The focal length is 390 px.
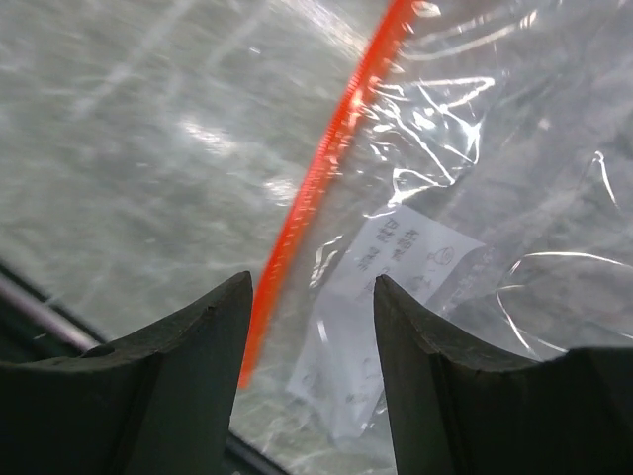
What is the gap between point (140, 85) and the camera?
0.685 ft

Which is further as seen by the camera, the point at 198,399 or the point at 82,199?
the point at 82,199

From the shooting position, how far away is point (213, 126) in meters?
0.207

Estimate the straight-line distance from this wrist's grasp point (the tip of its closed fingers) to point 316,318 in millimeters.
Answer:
80

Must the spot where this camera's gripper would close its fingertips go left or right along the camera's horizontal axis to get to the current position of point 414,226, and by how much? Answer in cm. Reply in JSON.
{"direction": "right", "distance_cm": 5.2}

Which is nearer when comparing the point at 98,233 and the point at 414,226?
the point at 414,226

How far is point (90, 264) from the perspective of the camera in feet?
0.801

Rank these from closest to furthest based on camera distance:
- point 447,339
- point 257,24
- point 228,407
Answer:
point 447,339, point 228,407, point 257,24

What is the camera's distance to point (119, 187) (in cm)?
22.6

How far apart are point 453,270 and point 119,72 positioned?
0.208 metres

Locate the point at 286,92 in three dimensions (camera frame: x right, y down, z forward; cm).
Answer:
(-1.9, -7.2, 19.6)

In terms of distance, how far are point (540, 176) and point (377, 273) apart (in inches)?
3.66

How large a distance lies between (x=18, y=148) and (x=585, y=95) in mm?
308

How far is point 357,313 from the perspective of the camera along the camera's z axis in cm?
21.9

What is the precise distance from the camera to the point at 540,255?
0.634ft

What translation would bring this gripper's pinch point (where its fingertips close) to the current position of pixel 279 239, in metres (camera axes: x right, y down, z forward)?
(-0.019, -0.016, 0.067)

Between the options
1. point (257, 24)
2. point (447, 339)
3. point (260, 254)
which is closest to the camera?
point (447, 339)

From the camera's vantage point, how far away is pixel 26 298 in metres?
0.261

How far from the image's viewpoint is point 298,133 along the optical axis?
200 millimetres

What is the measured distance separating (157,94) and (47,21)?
7.3 centimetres

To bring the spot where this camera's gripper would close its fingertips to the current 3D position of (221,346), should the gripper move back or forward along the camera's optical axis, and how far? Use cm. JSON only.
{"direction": "back", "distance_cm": 4.2}

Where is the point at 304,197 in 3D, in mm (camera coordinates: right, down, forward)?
(-10, -20, 208)

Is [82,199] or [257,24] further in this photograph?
[82,199]

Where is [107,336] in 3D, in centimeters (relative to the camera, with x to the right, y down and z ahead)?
(-14.4, 6.7, 25.7)

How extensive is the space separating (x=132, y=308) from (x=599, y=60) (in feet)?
0.930

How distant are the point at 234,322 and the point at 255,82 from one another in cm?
12.9

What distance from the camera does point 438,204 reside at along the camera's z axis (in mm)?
196
